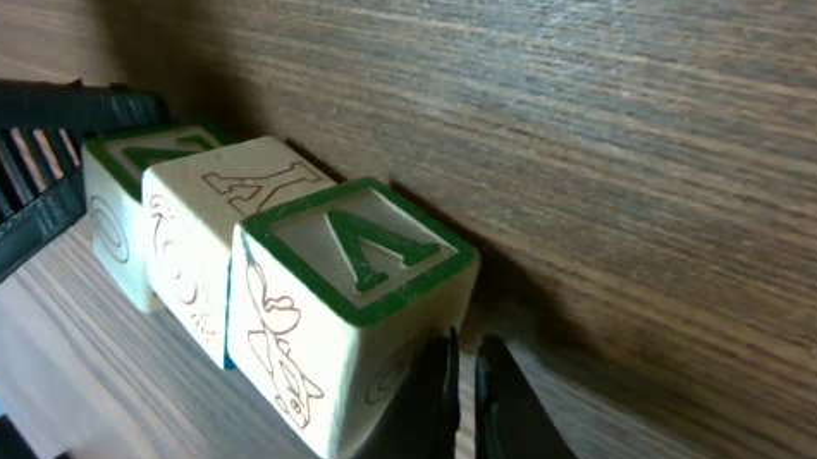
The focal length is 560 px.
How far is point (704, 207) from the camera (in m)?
0.076
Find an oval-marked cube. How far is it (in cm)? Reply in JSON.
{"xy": [355, 270], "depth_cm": 8.7}
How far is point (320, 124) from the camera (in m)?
0.119
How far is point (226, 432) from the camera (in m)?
0.190
